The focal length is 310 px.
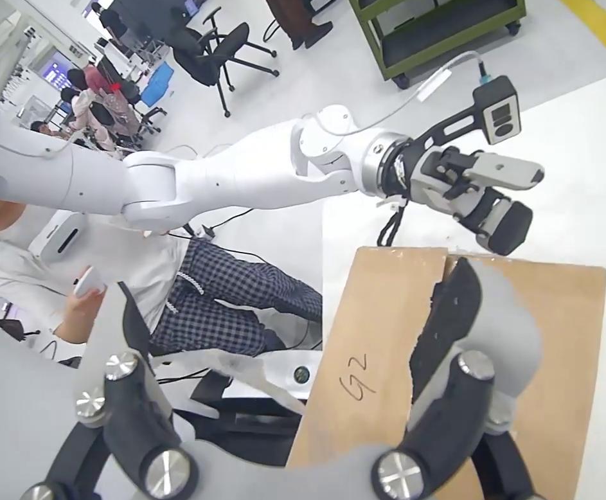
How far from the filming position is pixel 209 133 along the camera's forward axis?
2.838m

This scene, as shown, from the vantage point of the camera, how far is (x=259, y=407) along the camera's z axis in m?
0.876

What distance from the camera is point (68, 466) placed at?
63mm

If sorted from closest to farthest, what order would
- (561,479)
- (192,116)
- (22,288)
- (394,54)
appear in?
(561,479) < (22,288) < (394,54) < (192,116)

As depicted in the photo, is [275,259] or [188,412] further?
[275,259]

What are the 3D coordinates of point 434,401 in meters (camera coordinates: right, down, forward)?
(0.029, 0.034, 0.067)

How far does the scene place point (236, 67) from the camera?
10.499 ft

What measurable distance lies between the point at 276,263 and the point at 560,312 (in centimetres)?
138.4

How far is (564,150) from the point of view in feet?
1.481

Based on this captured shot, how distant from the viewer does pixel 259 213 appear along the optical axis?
185.0 centimetres

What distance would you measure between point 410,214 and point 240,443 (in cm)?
73.0

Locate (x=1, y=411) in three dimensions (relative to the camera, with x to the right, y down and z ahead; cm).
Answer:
(-29.1, 15.5, 26.1)

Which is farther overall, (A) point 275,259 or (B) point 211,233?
(B) point 211,233

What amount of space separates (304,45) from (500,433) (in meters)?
3.070

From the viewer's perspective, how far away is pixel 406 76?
166.5 cm

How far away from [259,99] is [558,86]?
205.9 cm

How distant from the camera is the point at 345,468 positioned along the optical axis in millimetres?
54

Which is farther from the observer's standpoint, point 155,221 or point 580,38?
point 580,38

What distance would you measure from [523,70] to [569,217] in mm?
1326

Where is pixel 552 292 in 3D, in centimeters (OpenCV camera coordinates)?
(20.9, 3.5, 25.0)

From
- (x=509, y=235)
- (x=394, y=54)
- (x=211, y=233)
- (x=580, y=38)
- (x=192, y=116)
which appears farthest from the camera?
(x=192, y=116)

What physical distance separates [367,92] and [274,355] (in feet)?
5.280

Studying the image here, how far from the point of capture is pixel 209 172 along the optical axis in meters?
0.405
